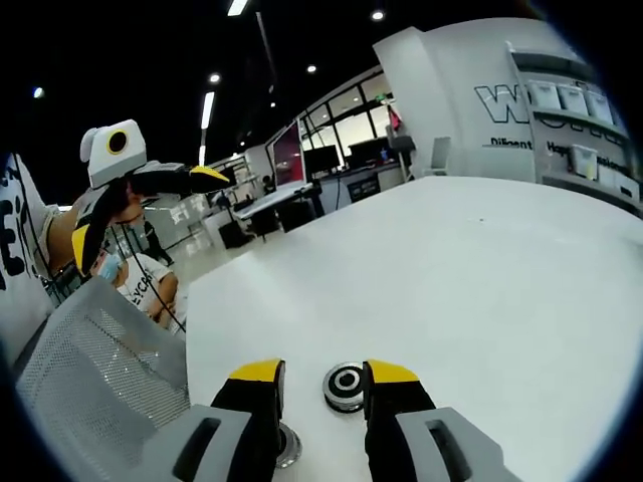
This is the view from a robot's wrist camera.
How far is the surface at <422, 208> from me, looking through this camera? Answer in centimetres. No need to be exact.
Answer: About 54 cm.
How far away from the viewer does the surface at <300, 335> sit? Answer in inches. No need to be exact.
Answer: About 9 in.
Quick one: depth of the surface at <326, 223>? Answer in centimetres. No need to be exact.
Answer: About 64 cm.
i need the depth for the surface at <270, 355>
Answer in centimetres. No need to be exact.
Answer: About 22 cm.
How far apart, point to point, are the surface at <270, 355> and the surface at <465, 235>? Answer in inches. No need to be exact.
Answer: About 15 in.
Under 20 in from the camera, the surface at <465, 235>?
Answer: Yes.
